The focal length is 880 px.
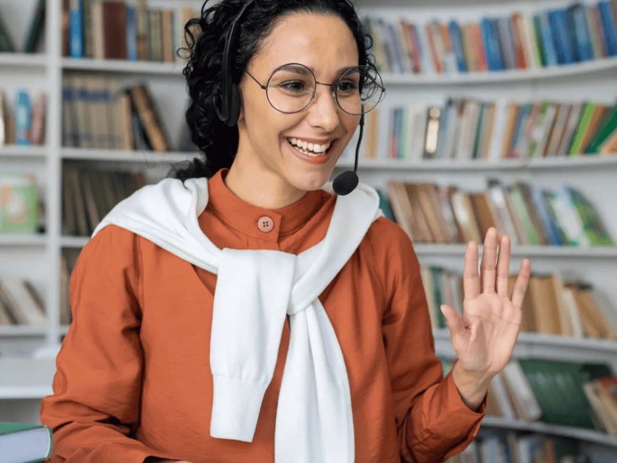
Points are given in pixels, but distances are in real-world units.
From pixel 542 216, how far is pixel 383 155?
725 mm

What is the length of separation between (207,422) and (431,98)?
2.92 metres

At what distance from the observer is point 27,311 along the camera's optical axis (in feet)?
12.1

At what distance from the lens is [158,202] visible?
1.35 metres

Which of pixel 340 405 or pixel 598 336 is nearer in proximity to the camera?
pixel 340 405

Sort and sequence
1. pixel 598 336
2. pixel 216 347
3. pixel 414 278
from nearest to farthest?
pixel 216 347
pixel 414 278
pixel 598 336

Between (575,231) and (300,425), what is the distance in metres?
2.52

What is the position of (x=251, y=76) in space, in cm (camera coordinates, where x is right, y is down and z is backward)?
(-9, -24, -136)

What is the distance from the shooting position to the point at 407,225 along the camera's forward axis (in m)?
3.69

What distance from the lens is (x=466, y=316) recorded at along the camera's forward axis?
116 cm

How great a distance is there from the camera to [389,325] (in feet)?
4.75

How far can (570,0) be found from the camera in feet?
12.3

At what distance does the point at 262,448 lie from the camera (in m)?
1.26

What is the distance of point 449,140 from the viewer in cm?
371

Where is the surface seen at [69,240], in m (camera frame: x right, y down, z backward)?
(-0.96, 0.04, -3.60)

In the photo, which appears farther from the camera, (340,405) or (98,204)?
(98,204)

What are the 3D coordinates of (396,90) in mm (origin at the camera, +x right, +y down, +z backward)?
(403, -639, -3968)

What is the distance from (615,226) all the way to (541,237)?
0.33 metres

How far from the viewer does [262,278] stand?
50.2 inches

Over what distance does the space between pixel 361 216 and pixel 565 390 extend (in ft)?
7.28

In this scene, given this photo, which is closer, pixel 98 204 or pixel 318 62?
pixel 318 62

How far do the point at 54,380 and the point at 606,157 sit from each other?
8.58ft

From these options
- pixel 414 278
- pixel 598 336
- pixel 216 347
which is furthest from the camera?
pixel 598 336
